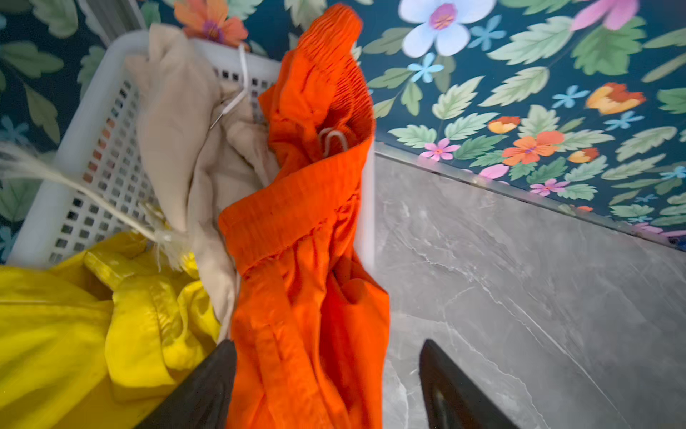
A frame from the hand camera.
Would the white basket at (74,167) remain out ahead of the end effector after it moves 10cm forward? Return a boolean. true
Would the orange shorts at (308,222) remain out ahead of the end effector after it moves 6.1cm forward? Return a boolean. true
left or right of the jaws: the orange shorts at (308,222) left
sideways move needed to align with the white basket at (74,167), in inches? left 7.9
